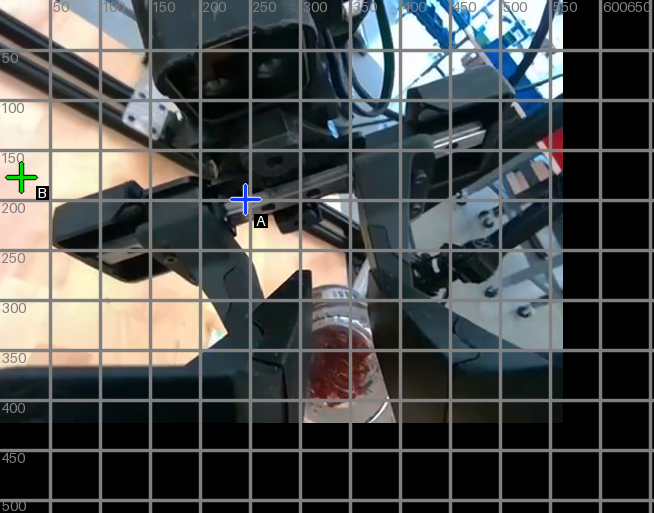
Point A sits 0.16 m from the camera.
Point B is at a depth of 0.37 m.
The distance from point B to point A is 0.32 m.
